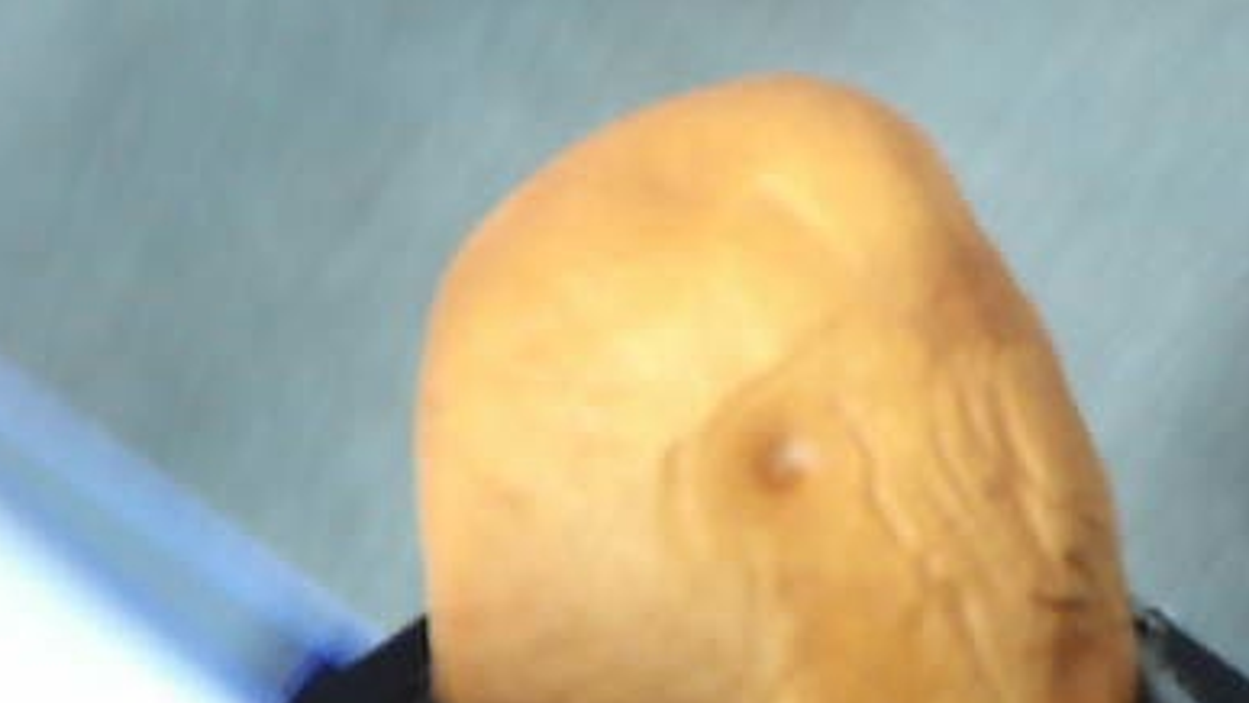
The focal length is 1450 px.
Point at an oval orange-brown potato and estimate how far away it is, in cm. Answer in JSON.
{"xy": [782, 636], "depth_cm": 9.2}
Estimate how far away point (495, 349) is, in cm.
10.1
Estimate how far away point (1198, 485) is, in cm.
32.8
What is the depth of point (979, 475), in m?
0.10
